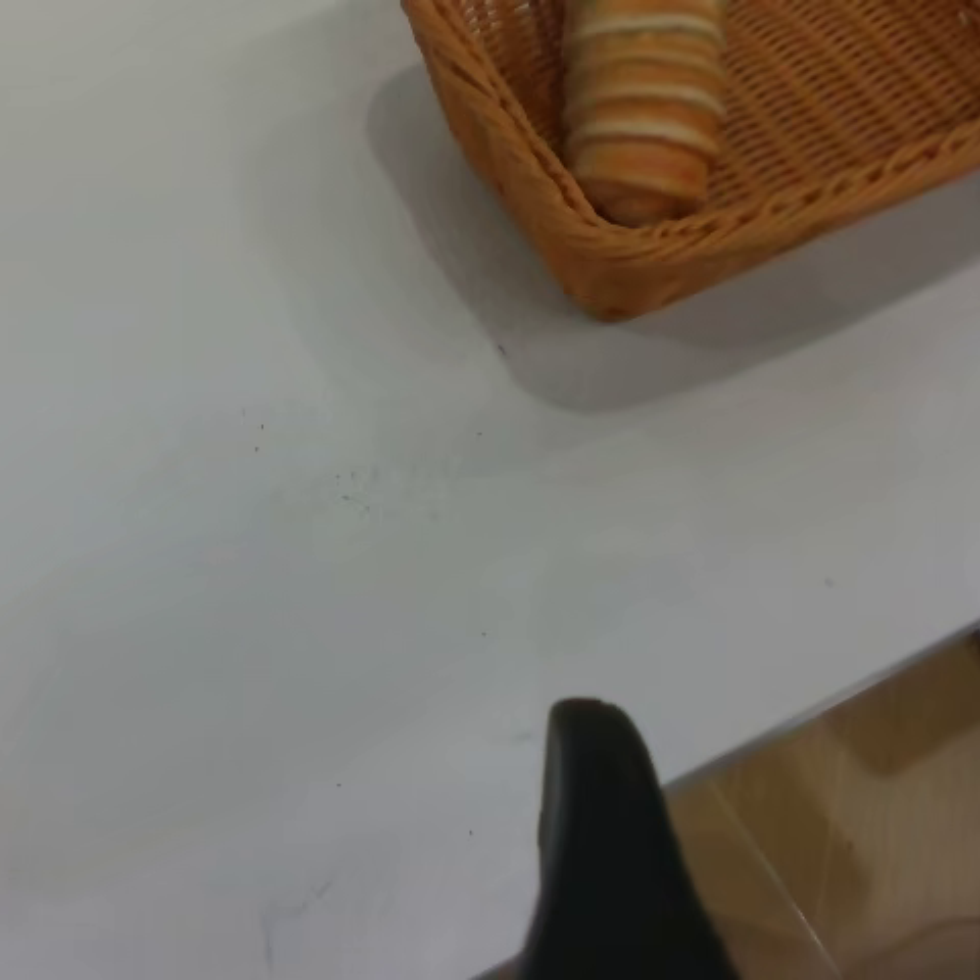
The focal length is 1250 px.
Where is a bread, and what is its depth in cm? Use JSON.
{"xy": [635, 103], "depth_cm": 48.8}
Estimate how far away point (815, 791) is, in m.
1.257
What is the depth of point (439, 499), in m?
0.477
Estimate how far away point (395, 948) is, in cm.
40.1
